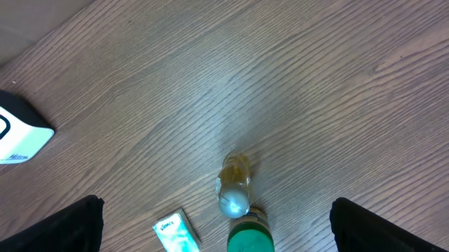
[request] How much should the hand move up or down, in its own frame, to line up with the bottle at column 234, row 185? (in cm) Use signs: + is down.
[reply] 8.3
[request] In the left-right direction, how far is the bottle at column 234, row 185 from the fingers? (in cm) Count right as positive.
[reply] 1.2
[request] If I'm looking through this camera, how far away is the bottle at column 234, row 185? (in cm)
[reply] 23.4
